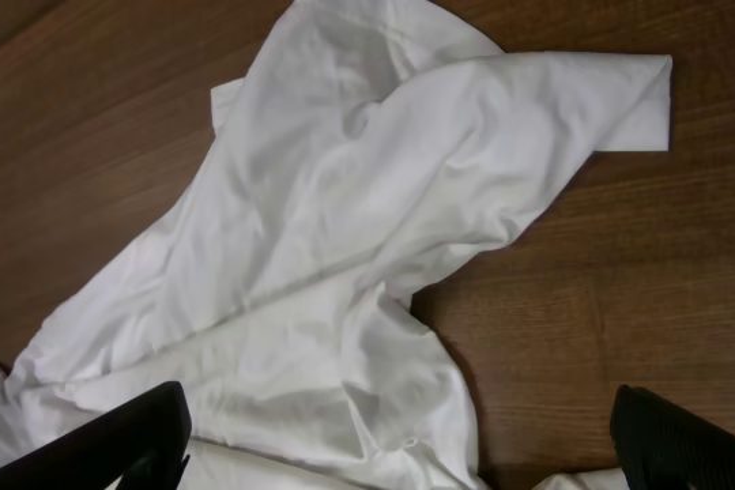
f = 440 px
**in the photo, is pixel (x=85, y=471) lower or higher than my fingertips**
lower

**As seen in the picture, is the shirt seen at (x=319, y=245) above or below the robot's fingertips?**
above

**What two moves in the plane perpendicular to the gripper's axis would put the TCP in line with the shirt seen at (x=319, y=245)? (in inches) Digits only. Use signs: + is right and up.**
[-2.3, -1.9]

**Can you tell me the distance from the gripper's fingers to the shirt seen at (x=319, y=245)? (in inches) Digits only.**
7.9

